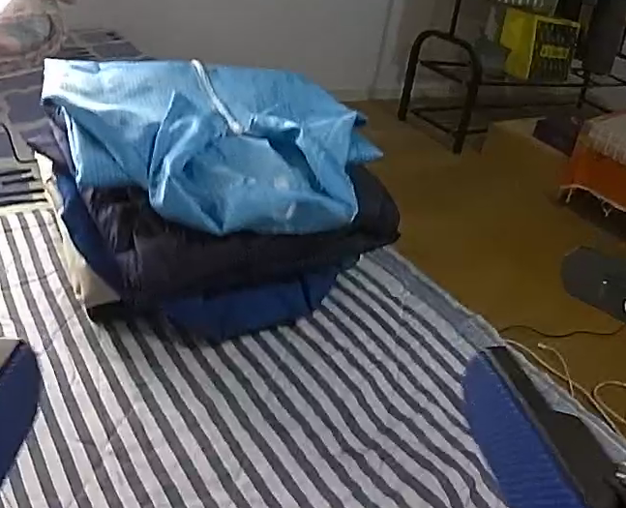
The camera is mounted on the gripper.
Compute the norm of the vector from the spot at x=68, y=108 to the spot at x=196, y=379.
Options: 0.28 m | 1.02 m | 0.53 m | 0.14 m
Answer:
0.28 m
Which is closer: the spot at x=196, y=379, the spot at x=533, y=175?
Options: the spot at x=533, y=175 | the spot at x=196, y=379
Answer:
the spot at x=196, y=379
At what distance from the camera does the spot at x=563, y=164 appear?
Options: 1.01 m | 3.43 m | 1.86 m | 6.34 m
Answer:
1.86 m
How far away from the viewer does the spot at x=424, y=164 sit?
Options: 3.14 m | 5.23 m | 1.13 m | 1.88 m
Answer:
1.88 m
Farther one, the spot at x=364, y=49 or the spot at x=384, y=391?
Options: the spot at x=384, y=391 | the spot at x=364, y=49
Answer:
the spot at x=364, y=49
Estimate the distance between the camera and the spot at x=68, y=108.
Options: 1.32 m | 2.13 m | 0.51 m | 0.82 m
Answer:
0.51 m
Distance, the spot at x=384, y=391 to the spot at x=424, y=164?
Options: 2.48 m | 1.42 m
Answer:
1.42 m
